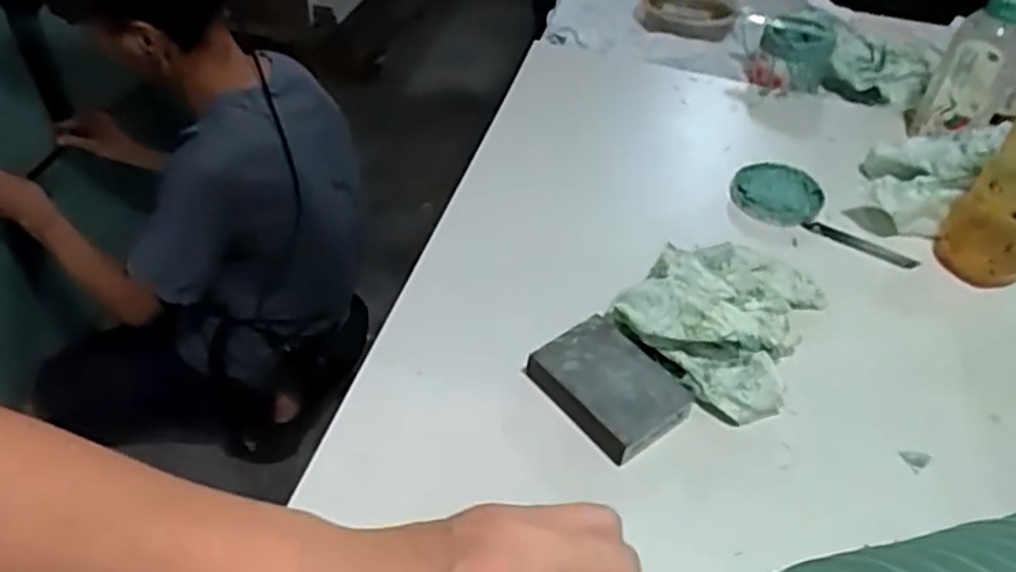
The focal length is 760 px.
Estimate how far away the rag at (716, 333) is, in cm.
58.5
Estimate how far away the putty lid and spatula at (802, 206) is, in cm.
71.4
